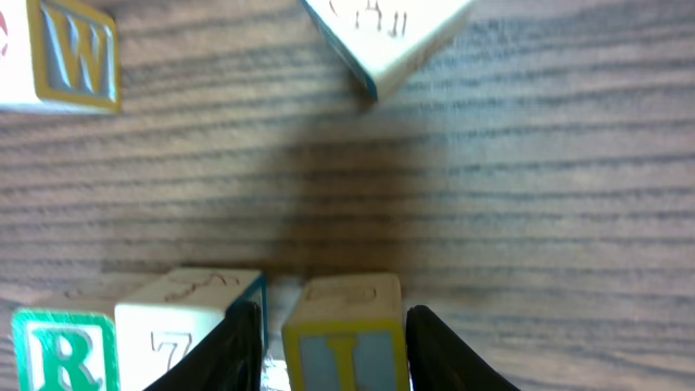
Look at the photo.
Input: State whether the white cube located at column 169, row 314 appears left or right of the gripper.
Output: left
